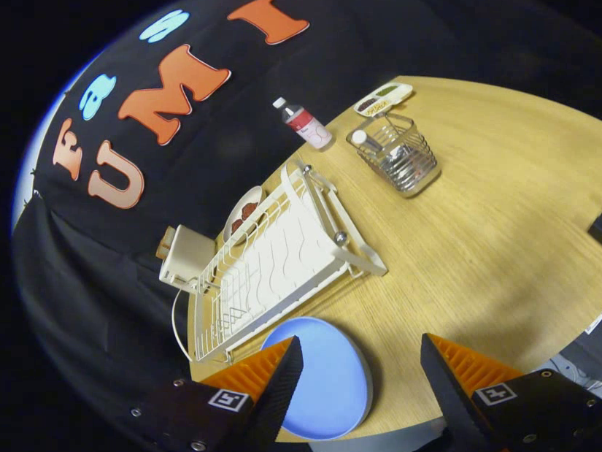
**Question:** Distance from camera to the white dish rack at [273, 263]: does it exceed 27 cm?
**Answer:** Yes.

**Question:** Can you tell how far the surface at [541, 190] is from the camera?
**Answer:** 14.4 cm.

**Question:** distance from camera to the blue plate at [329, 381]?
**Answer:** 21.1 cm.

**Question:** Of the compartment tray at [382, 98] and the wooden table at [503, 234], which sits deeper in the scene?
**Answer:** The compartment tray.

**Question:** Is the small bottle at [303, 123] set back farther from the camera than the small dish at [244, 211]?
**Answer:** No.

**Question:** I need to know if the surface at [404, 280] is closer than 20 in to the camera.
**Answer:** Yes.

